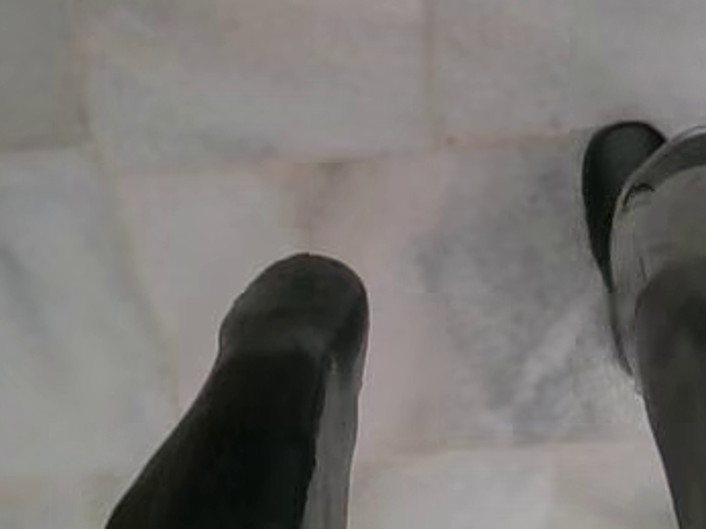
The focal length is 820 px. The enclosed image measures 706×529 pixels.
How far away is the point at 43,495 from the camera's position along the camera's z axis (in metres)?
0.756

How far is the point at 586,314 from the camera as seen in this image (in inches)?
23.28

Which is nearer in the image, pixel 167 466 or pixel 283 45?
pixel 167 466

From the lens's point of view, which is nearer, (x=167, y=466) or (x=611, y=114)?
(x=167, y=466)

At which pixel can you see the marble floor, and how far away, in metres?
(460, 37), 0.560 metres

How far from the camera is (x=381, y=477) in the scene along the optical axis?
0.666m

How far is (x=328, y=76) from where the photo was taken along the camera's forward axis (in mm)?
588

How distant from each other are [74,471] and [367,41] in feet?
1.476

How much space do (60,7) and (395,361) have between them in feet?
1.180

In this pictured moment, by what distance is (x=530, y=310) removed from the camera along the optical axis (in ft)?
1.969

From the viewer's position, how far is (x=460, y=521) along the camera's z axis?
662 mm

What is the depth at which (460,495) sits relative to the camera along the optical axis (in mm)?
655

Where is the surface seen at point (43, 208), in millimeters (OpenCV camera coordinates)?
(-240, -43, 666)

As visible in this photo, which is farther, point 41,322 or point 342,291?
point 41,322

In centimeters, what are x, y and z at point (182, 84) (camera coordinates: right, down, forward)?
(-12.3, -13.2, 61.3)

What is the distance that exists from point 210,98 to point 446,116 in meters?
0.174

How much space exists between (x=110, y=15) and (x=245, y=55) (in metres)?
0.103

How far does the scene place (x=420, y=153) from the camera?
588 mm
